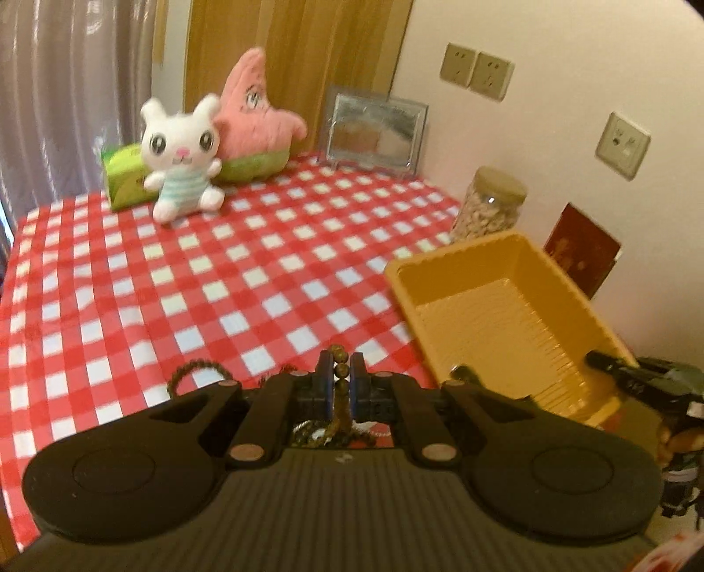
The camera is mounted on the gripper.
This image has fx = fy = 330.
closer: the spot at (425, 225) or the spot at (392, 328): The spot at (392, 328)
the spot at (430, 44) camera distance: 23.2 inches
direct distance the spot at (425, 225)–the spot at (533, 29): 17.8 inches
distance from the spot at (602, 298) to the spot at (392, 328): 16.6 inches
